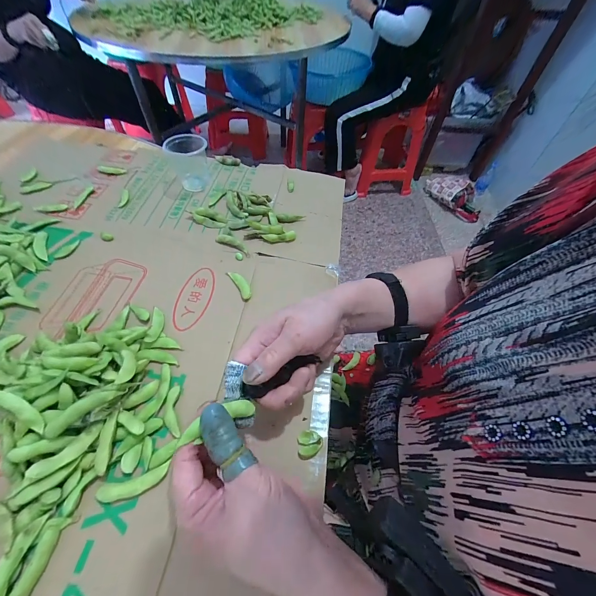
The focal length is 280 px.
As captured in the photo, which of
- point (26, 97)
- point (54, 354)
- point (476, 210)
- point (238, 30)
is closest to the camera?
point (54, 354)

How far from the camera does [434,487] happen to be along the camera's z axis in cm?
25.5

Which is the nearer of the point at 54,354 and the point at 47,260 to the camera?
the point at 54,354

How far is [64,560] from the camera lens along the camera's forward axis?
0.696ft

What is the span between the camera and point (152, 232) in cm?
42.0

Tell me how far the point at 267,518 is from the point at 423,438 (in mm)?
198

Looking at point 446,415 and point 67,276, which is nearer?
point 446,415

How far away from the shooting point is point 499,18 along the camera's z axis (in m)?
1.393

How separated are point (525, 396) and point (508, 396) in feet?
0.041

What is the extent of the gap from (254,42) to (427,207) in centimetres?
116.8

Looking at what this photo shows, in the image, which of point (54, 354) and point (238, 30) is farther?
point (238, 30)

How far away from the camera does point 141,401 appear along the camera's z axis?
0.920 feet

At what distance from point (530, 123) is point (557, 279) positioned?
64.52 inches

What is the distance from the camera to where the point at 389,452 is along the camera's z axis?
0.363 metres

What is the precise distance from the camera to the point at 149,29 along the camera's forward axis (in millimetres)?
912

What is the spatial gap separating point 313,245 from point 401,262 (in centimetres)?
107.4

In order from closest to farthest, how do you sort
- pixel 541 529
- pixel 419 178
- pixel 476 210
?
pixel 541 529 → pixel 476 210 → pixel 419 178

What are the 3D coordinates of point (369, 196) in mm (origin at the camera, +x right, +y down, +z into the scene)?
(408, -581, 1611)

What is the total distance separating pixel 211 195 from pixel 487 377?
17.65 inches

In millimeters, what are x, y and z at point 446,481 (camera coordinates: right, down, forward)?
(126, 156, 239)

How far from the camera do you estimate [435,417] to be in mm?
281

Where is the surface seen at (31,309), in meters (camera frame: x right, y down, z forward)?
(-0.317, 0.014, 0.334)

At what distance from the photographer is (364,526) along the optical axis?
381mm
